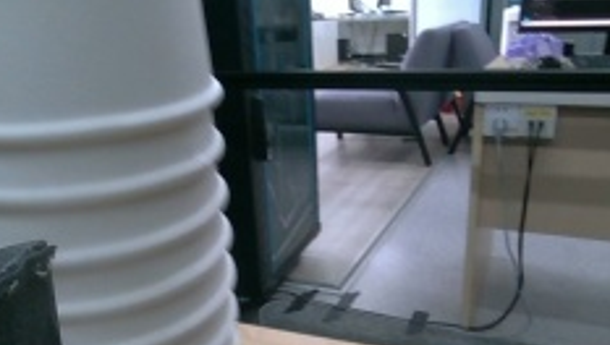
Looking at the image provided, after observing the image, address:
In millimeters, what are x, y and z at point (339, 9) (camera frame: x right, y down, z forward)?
(281, -1363, 4941)

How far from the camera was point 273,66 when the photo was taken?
5.893ft

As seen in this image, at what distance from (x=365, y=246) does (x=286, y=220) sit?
46.9cm

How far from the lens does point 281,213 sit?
1.948 metres

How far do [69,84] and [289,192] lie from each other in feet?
6.157

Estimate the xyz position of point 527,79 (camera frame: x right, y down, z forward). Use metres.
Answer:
(0.419, -0.173, 1.105)

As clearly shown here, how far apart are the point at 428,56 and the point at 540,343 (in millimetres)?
2109

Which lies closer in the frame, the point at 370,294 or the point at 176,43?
the point at 176,43

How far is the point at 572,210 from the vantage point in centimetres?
150.3

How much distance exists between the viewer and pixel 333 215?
267.5 centimetres

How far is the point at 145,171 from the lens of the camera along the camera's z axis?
0.143 meters

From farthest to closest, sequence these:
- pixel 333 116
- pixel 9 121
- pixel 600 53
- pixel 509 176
pixel 333 116
pixel 600 53
pixel 509 176
pixel 9 121

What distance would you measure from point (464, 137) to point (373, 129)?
2.880ft

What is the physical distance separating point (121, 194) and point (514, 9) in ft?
15.997

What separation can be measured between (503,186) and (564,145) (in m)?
0.179

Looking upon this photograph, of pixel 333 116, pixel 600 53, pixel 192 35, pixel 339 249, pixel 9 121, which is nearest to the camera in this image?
pixel 9 121

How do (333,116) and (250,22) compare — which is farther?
(333,116)

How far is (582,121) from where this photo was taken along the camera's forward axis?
1.444 m

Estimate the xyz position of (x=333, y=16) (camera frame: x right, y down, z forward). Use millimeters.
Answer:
(232, -1267, 4818)

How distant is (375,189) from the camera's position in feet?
9.885

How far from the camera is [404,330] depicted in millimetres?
1702

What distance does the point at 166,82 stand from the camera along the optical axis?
0.145 meters
